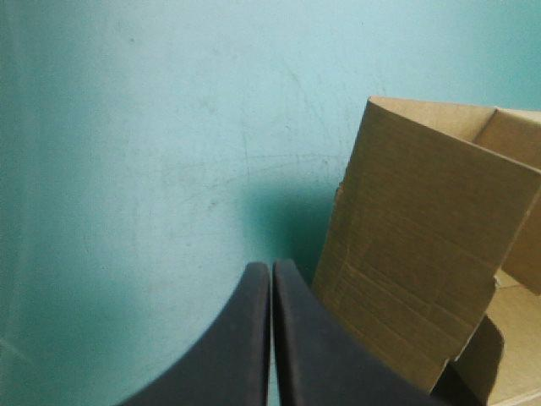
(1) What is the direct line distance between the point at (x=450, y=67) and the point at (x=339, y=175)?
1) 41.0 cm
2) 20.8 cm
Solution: 2
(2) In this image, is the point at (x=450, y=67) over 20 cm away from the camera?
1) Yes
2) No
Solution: 1
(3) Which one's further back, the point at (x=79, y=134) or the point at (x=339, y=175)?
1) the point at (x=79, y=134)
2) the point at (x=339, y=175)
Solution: 2
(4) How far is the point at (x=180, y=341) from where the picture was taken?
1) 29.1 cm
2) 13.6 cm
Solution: 1
